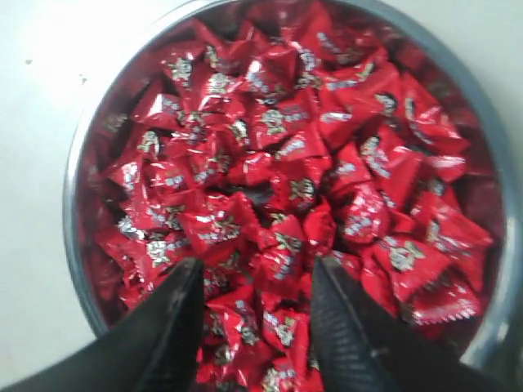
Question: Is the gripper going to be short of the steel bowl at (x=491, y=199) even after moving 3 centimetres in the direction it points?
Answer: Yes

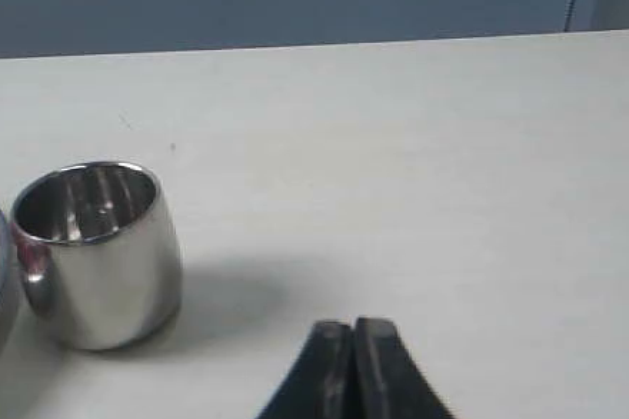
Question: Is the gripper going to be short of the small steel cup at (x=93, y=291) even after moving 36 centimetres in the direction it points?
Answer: No

